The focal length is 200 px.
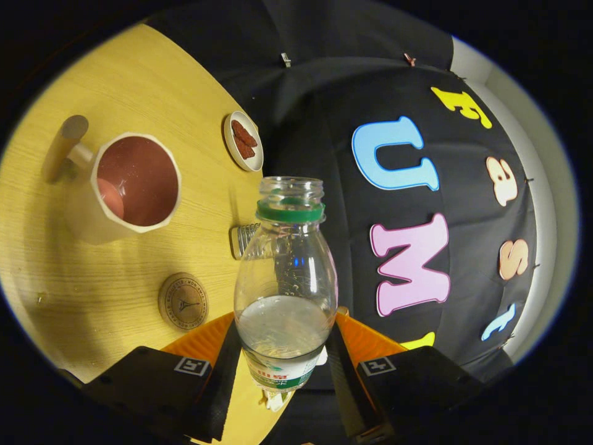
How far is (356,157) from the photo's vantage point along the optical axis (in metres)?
0.65

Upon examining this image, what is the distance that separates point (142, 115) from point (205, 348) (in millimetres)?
369

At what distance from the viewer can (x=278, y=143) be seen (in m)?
0.71

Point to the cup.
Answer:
(130, 185)

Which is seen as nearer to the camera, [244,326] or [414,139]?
[244,326]

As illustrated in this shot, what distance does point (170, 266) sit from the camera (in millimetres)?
231

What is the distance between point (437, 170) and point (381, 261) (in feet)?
1.45

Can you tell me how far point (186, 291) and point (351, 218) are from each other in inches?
20.94

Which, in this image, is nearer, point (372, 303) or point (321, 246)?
point (321, 246)

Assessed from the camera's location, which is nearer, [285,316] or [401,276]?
[285,316]

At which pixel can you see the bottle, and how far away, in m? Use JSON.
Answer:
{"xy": [286, 290], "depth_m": 0.092}

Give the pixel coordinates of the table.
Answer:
[71, 278]

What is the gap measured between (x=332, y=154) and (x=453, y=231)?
54.5cm

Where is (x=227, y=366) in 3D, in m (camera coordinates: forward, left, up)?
(0.070, 0.032, -0.080)

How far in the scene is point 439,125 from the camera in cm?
59.1

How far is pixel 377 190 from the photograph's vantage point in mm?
627

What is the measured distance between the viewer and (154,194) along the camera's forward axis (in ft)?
0.48

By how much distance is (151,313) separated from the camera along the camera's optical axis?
0.560ft

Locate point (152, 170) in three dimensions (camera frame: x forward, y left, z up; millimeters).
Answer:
(140, 125, 55)

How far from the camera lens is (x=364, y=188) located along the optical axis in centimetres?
63.4
